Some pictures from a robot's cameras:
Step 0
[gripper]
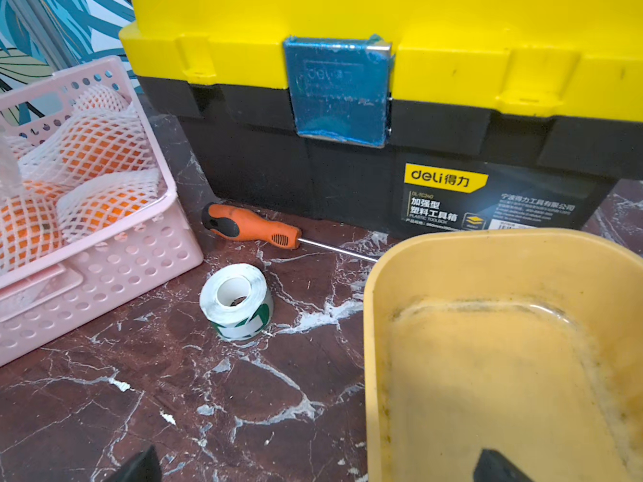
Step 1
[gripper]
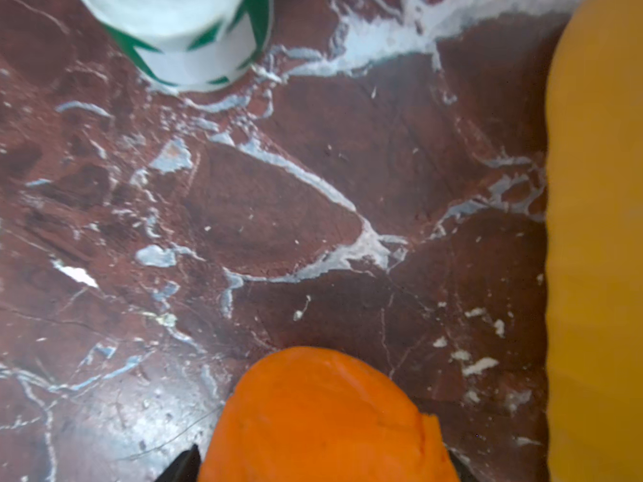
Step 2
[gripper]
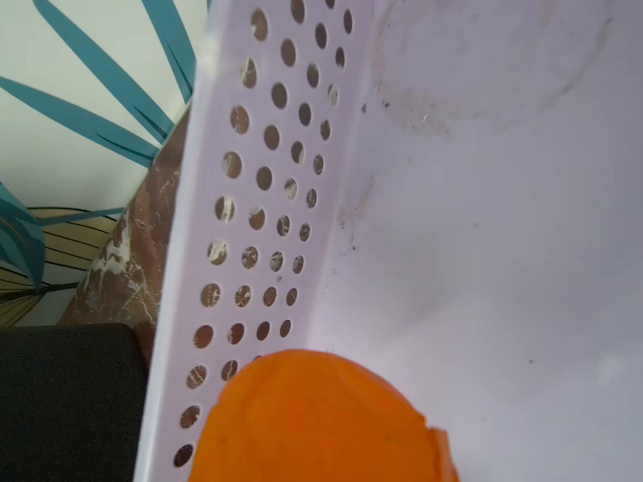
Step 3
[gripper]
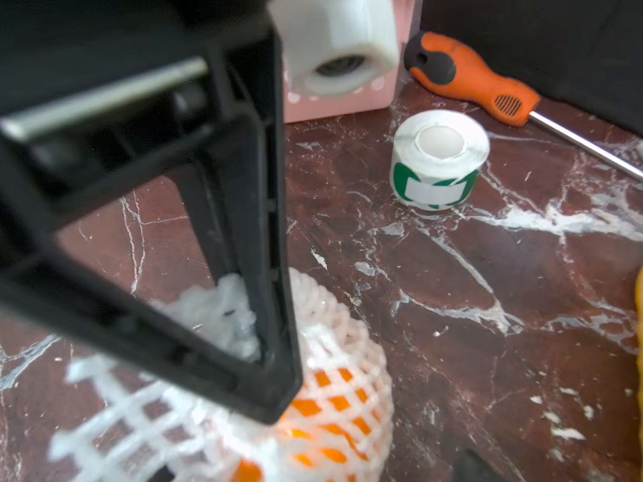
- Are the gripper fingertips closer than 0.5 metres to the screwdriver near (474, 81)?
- Yes.
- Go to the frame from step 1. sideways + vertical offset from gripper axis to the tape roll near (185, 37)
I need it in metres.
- 0.035 metres left and 0.103 metres up to line up with the tape roll near (185, 37).
